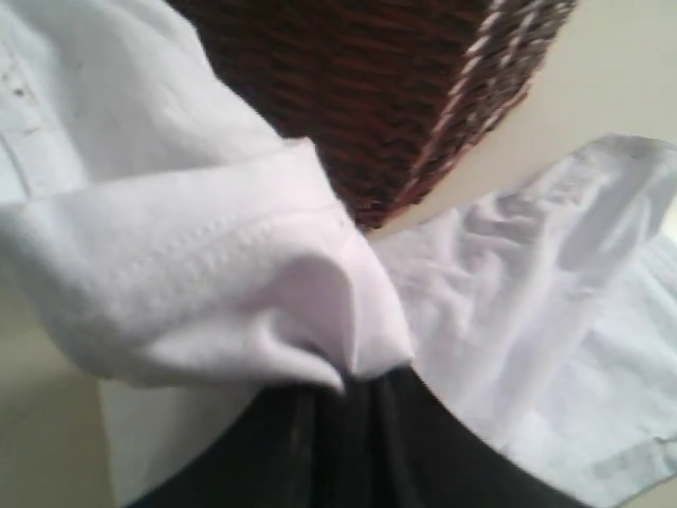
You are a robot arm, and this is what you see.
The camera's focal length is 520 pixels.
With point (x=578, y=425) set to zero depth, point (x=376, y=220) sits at 6cm.
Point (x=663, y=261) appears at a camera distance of 38cm.
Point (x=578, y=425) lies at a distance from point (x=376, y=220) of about 17cm.
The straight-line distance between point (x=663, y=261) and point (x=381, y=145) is 24cm.
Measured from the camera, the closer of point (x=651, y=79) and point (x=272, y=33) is point (x=272, y=33).
